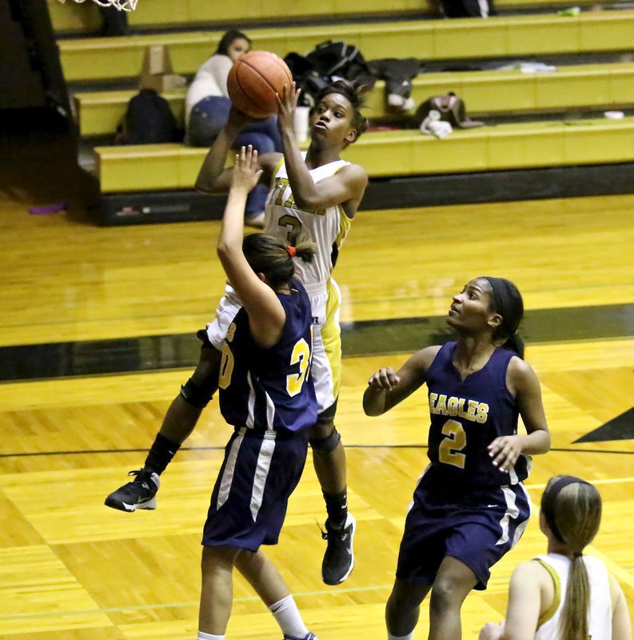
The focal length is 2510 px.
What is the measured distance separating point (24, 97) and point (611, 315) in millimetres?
13894

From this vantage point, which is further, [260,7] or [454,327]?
[260,7]

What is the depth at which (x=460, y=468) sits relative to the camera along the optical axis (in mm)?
6886

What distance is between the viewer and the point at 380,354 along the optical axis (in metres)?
13.8

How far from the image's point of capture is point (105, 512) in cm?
1018

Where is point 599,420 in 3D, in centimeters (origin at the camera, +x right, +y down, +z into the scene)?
(133, 47, 1185)

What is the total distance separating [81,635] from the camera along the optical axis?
8283 mm

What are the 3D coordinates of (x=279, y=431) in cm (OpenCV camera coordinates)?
(-11, 32, 723)

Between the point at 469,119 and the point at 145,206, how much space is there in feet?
10.5

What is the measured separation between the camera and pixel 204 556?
7275mm

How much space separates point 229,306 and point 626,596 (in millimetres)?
1694

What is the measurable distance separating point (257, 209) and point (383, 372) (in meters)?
12.3

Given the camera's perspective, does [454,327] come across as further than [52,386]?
No

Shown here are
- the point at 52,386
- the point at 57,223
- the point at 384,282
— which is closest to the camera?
the point at 52,386

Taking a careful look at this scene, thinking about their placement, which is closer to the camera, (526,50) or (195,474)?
(195,474)

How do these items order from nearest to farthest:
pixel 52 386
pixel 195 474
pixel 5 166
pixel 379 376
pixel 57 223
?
pixel 379 376, pixel 195 474, pixel 52 386, pixel 57 223, pixel 5 166

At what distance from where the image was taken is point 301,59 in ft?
68.1

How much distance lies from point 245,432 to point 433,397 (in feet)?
2.02

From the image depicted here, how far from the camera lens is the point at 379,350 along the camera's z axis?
45.8 feet

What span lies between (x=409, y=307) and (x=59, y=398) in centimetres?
333

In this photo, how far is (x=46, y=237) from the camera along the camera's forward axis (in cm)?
1942

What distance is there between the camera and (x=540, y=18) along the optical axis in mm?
23086

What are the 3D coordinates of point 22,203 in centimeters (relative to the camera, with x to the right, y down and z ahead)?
(-253, -100, 2156)
